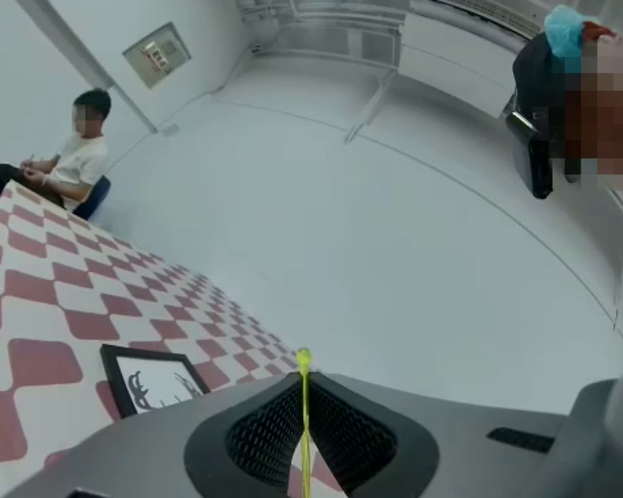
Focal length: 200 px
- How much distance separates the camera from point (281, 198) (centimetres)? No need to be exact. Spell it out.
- One hundred twenty-four centimetres.
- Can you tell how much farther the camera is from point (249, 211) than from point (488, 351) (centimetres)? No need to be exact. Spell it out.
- Forty-seven centimetres.
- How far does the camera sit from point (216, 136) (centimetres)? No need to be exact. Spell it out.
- One hundred sixty-one centimetres.
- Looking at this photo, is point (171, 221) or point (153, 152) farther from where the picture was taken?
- Point (153, 152).
